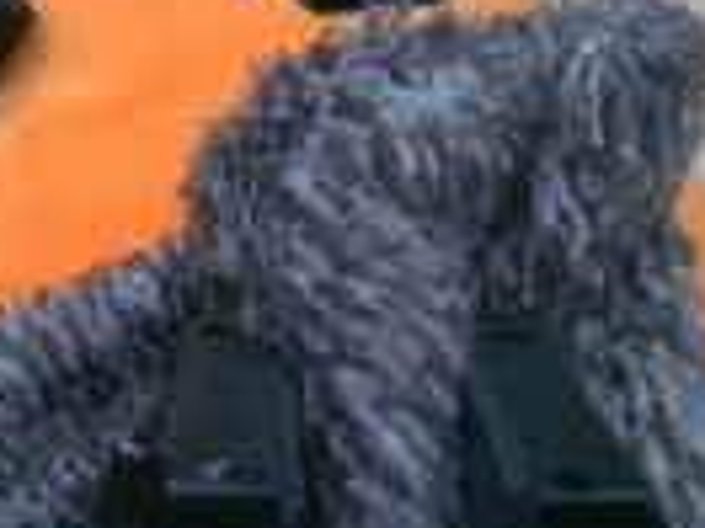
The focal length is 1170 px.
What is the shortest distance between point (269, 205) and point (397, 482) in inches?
0.97

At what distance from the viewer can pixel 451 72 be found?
0.101 meters

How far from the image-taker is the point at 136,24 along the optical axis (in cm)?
13.2

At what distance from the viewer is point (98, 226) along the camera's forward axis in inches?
4.67

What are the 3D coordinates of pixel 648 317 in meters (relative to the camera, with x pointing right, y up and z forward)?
(0.025, -0.005, 0.103)

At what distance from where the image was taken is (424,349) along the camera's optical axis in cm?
8.7

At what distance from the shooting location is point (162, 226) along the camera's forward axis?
118 mm

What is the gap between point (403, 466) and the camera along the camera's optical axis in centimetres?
8.3

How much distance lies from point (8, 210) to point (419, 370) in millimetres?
57

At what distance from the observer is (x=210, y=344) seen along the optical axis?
90 mm

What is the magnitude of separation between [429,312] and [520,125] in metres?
0.020

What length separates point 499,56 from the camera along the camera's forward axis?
10.3cm

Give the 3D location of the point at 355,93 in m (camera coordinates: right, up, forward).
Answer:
(0.000, 0.014, 0.097)

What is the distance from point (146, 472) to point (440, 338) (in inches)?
0.95

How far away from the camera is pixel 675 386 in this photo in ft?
0.334

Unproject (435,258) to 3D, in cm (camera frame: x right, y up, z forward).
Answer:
(0.6, 0.0, 9.2)
